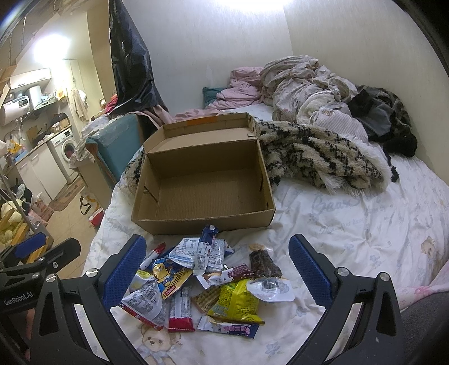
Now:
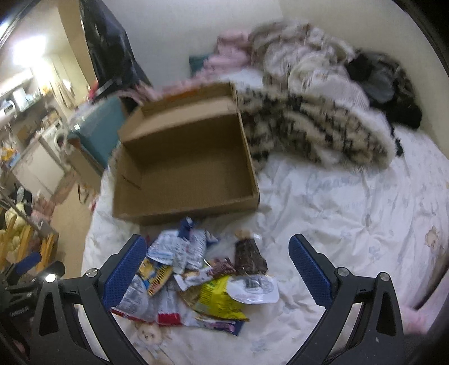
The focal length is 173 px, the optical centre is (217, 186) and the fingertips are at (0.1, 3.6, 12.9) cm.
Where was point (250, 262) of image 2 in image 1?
[266, 268]
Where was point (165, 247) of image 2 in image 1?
[186, 251]
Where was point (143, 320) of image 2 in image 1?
[152, 324]
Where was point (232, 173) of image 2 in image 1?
[247, 193]
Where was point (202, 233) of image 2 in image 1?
[221, 241]
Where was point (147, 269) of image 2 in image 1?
[162, 273]
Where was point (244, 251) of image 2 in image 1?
[259, 260]
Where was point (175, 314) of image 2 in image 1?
[188, 318]
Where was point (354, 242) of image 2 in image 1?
[356, 252]
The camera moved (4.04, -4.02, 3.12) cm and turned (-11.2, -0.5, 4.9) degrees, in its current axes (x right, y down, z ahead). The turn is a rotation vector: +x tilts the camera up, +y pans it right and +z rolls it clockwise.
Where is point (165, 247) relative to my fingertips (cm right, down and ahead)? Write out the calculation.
Match in image 1: (186, 251)
Lens distortion: small
Without the rotation = (186, 251) rotated by (11.2, 0.5, -4.9) degrees = (193, 217)
Shift in y = 217 − 247 = -30 px
Pixels from centre = 217 − 186 = 31 px
Depth = (focal length × move down − pixels from centre × move ahead) / shift = (173 × (-4.02) − 31 × 3.12) / (-30) = (-695.46 − 96.72) / (-30) = -792.18 / (-30) = 26.4 cm
Right of the camera ≈ -8.5 cm
Down from the camera ≈ 10.0 cm
From the fingertips = (right, down, depth) − fingertips = (-8.5, 10.0, 26.4) − (0.1, 3.6, 12.9) = (-8.6, 6.4, 13.5) cm
Would the fingertips close on that exact spot? no
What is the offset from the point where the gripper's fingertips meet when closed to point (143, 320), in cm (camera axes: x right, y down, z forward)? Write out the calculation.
Match in image 1: (152, 324)
Lens distortion: too large to triangulate
Depth by eye ≈ 21.8 cm
Right of the camera ≈ -13.3 cm
Down from the camera ≈ 23.9 cm
From the fingertips = (right, down, depth) − fingertips = (-13.3, 23.9, 21.8) − (0.1, 3.6, 12.9) = (-13.4, 20.3, 8.9) cm
Would the fingertips close on that exact spot? no
